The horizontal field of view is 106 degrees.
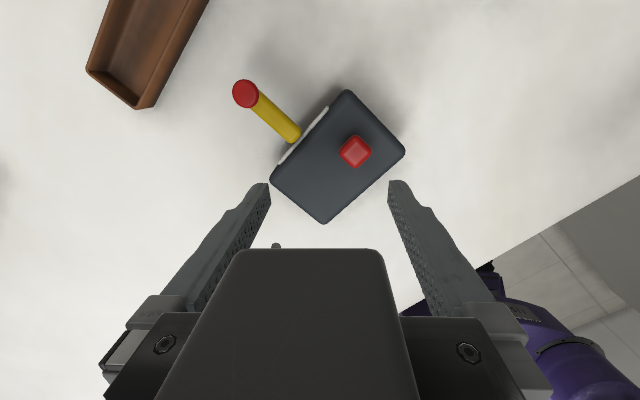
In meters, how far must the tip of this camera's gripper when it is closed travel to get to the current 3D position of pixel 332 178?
0.097

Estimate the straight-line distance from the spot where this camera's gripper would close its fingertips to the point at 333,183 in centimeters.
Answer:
9.9

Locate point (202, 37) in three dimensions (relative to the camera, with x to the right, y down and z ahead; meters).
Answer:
(-0.123, -0.170, 0.255)

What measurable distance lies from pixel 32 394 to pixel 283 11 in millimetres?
1148

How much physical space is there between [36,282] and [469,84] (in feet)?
2.527

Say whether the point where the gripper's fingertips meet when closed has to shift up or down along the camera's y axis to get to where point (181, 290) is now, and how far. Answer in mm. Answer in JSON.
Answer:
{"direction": "down", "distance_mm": 36}

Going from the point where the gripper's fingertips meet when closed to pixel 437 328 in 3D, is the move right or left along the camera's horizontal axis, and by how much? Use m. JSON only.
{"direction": "right", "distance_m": 0.022}

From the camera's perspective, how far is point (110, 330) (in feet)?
1.679

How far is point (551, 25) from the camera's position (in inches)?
9.06

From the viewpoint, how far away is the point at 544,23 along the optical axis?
0.230 meters

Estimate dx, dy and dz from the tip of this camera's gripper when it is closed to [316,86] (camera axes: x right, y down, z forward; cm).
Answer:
(-0.9, -12.0, 10.0)

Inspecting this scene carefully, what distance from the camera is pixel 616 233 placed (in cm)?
76.0

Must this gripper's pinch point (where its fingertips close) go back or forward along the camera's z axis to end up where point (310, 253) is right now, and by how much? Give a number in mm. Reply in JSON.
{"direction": "back", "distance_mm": 120}

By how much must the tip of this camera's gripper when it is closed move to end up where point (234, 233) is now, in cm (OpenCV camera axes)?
(-4.6, 2.1, -5.4)

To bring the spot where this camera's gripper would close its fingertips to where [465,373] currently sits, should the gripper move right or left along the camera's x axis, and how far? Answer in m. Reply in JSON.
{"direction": "right", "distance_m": 0.023}

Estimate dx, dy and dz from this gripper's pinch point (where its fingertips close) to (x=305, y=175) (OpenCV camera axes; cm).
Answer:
(-2.1, -2.1, 9.6)

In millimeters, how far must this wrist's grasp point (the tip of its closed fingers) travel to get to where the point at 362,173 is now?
101

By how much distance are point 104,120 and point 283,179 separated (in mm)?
244

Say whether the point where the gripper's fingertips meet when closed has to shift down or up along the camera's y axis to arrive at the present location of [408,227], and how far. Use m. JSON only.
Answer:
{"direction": "down", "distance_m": 0.018}

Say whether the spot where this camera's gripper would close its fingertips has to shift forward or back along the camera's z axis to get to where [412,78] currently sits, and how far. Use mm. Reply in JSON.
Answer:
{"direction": "forward", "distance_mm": 90}
